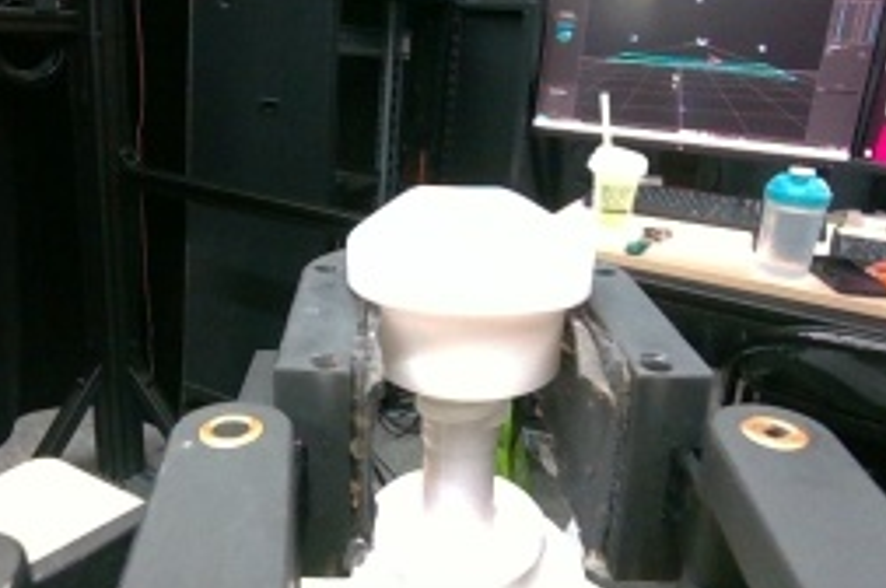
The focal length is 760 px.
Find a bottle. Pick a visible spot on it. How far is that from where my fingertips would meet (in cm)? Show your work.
Where the fingertips would meet: at (454, 310), depth ≈ 11.2 cm
Bottle: at (796, 201), depth ≈ 108.7 cm
Ahead = object depth - fingertip depth = 108.7 - 11.2 = 97.5 cm
Right of the fingertips ≈ 56.9 cm
Down from the fingertips ≈ -9.9 cm
Straight-line distance = √(ahead² + right² + down²) = √(97.5² + 56.9² + (-9.9)²) = 113.3 cm
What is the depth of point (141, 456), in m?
1.816
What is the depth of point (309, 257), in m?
1.710
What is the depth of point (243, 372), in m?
1.876
